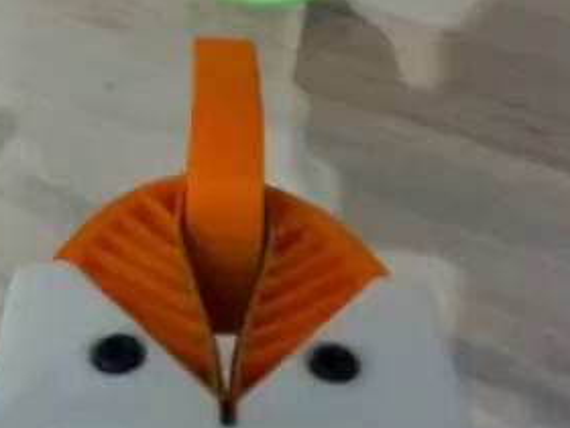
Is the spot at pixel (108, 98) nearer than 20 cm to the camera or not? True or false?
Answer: false
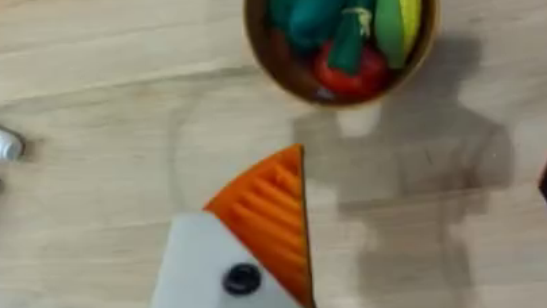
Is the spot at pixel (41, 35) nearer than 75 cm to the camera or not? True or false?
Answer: true
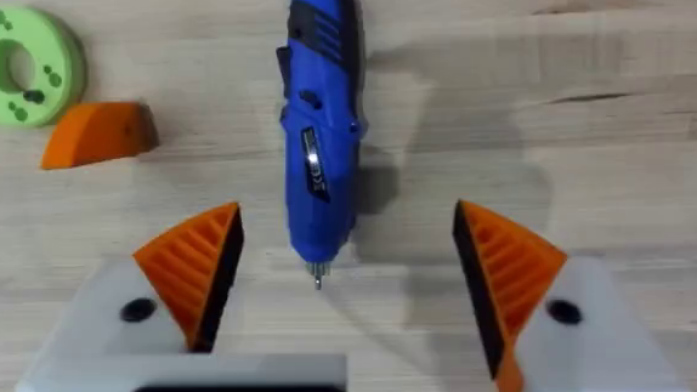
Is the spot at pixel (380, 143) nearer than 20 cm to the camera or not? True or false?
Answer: false
